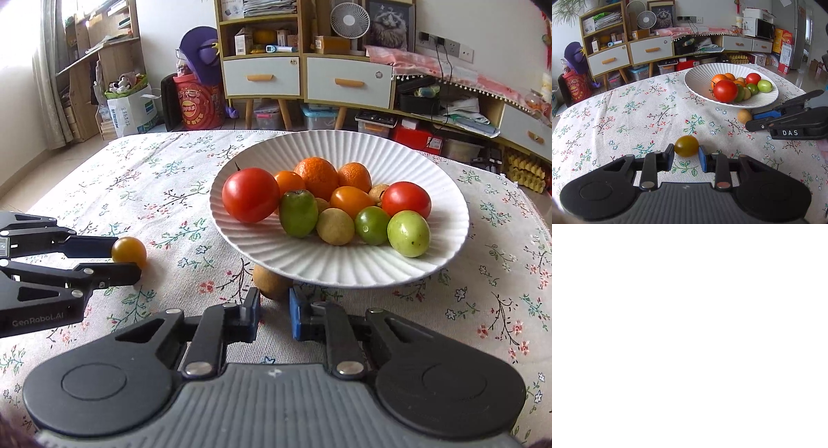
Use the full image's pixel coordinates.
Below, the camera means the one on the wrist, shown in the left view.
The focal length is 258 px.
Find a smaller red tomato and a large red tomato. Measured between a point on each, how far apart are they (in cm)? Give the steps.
Smaller red tomato: at (406, 200), depth ≈ 16.0 cm
Large red tomato: at (251, 195), depth ≈ 15.8 cm
Offset in the image plane ≈ 10.6 cm
Depth offset = 16.0 − 15.8 = 0.2 cm
Straight-line distance = √(offset in the image plane² + depth offset²) = √(10.6² + 0.2²) = 10.6 cm
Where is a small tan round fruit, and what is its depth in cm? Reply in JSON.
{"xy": [273, 282], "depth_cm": 15.0}
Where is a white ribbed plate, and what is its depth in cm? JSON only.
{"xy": [345, 272], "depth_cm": 13.7}
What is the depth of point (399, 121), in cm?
98.1
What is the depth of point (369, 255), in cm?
16.0
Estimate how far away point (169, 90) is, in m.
1.159
